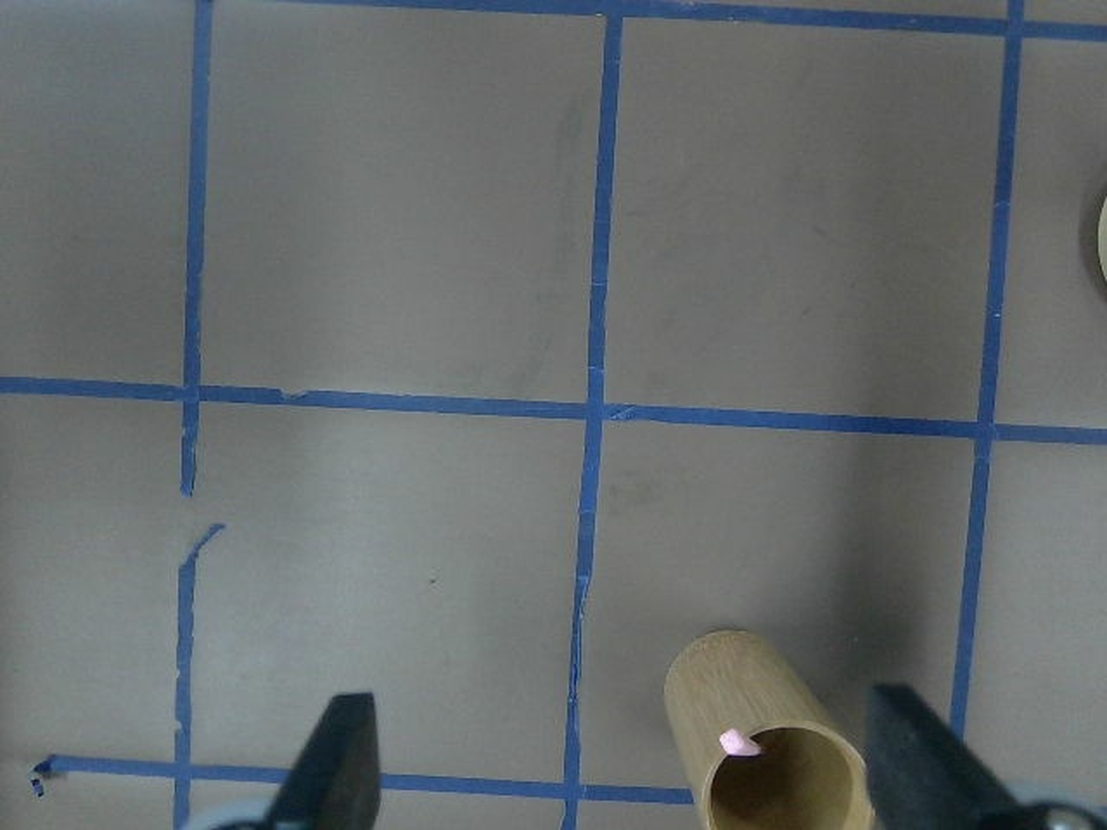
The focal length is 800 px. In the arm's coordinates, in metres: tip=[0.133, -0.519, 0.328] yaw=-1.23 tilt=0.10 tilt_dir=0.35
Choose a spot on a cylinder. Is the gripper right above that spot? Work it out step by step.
Cylinder: at (729, 682)
Where the gripper would land: (580, 506)
Error right in the image ≈ 0.075 m
Error up in the image ≈ -0.086 m
Image right, in the arm's axes = (cos(yaw), sin(yaw)) = (cos(-1.23), sin(-1.23)) = (0.334, -0.942)
Image up, in the arm's axes = (-sin(yaw), cos(yaw)) = (0.942, 0.334)
Move = error right × image right + error up × image up = 0.075 × (0.334, -0.942) + (-0.086) × (0.942, 0.334) = (-0.056, -0.099) m
Goal = tip + move = (0.133, -0.519) + (-0.056, -0.099) = (0.077, -0.618) m
Distance to move = √((-0.056)² + (-0.099)²) = 0.114 m
Lined up (within 0.02 m)? 0.114 ≥ 0.02, so no
